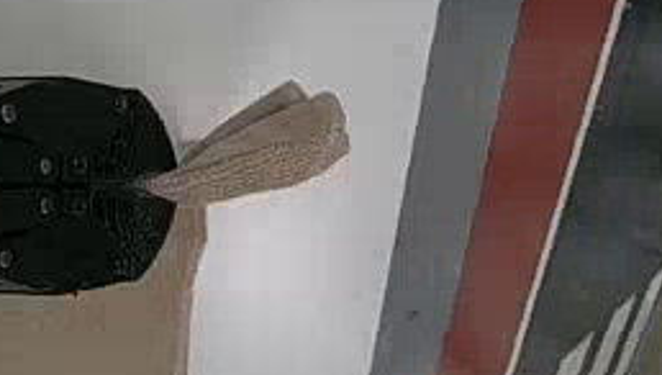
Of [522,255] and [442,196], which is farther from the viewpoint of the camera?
[522,255]

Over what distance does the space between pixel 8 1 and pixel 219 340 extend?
0.271 metres

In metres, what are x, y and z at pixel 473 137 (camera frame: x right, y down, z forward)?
(0.567, -0.198, 2.178)

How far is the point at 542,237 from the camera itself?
306.8 cm

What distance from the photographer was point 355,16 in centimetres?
38.6

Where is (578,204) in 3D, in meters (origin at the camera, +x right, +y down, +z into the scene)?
(1.488, 0.101, 3.252)

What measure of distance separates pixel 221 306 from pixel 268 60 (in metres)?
0.185

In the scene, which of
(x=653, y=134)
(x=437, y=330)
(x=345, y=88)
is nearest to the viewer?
(x=345, y=88)

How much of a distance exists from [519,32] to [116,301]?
2.076 meters

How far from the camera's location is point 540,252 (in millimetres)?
3134

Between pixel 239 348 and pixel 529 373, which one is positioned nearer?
pixel 239 348

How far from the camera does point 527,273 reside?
3.116 meters

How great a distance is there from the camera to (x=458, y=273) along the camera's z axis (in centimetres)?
252.9

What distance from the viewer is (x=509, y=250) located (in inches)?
111.55

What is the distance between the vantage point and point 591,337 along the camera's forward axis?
4635 millimetres

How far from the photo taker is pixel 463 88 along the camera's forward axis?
2.007 metres

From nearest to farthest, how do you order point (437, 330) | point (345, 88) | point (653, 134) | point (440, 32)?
point (345, 88) < point (440, 32) < point (437, 330) < point (653, 134)

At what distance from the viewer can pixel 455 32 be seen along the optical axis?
72.52 inches

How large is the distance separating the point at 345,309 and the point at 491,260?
7.709 ft

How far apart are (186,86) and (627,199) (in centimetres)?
422.9

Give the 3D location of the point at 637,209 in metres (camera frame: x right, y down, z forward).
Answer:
(2.384, 0.171, 4.175)

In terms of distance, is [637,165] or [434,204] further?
[637,165]

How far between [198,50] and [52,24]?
7.8 cm
